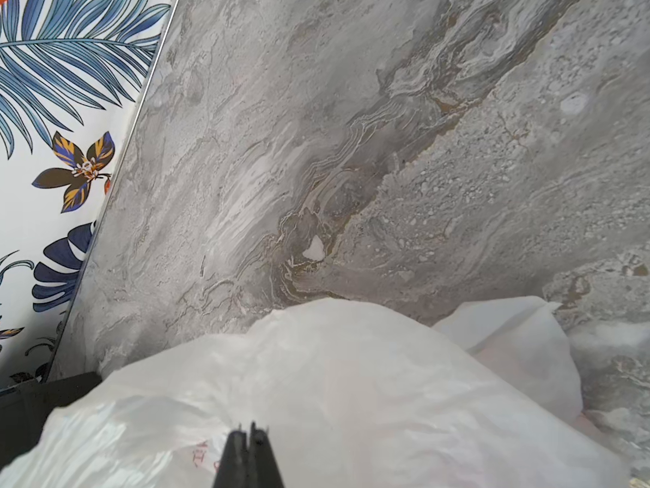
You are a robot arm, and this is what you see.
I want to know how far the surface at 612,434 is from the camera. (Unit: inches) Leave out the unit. 8.8
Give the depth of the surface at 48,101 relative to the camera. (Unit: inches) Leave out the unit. 15.2
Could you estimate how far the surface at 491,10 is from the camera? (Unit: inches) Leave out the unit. 9.5
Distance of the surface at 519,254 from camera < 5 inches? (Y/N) N.
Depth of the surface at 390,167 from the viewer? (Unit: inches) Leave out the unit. 10.9
